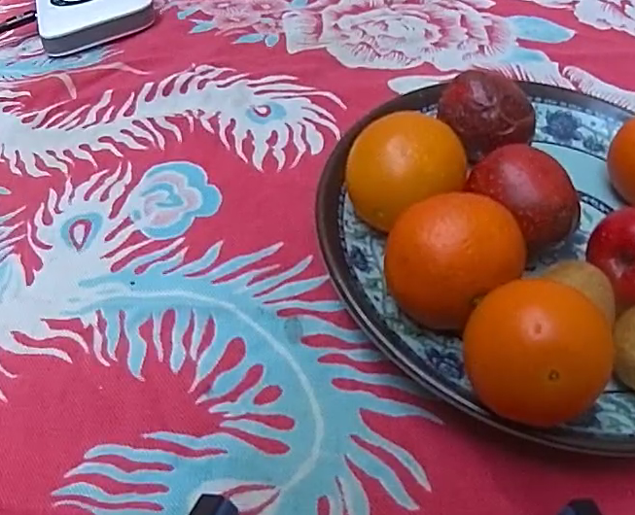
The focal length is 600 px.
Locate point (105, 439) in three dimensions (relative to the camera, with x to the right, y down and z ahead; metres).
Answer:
(-0.053, 0.042, 0.134)

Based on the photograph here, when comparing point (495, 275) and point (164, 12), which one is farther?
point (164, 12)

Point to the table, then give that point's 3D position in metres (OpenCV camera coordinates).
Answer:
(30,467), at (-0.072, 0.048, 0.128)

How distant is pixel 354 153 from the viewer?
0.160 m

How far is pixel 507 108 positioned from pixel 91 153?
0.146 metres

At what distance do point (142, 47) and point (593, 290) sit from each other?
0.229 m

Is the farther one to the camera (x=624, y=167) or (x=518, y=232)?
(x=624, y=167)

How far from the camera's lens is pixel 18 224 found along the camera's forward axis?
18.6cm

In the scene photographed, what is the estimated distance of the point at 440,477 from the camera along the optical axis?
12.5cm

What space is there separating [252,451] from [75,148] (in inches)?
5.63

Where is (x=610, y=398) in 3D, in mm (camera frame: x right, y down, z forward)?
(72, 34, 132)

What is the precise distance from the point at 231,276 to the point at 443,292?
0.064 meters

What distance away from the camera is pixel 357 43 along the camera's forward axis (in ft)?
0.851

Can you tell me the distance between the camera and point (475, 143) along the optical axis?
17.6 cm

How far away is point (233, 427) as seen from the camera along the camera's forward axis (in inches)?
5.33

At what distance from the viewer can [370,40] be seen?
26.1cm

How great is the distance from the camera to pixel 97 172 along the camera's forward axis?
203 mm

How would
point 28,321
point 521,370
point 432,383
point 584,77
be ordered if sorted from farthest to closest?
point 584,77 > point 28,321 > point 432,383 > point 521,370
